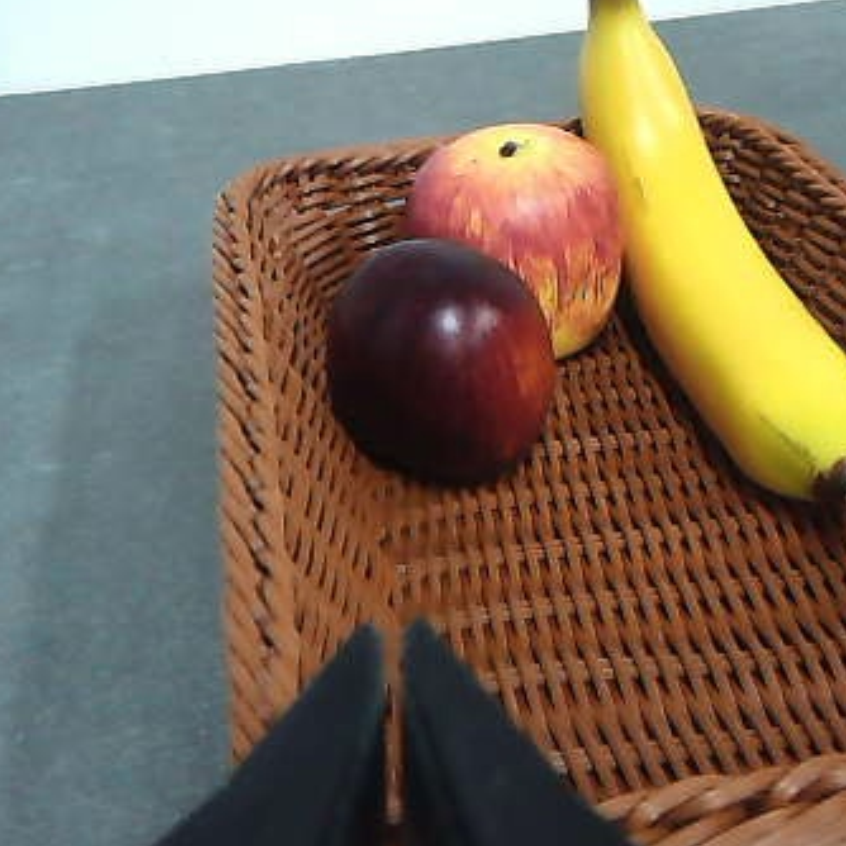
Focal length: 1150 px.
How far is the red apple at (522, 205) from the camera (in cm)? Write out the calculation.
Real span ~ 7.0 cm
Endpoints: (448, 142), (617, 287)
Span in pixels = sqrt((617 - 448)**2 + (287 - 142)**2) = 223 px
Depth = focal length * real span / span in pixels = 1150 * 7.0 / 223 = 36.1 cm
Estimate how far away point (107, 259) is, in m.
0.487
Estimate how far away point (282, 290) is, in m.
0.352
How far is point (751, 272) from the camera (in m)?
0.331
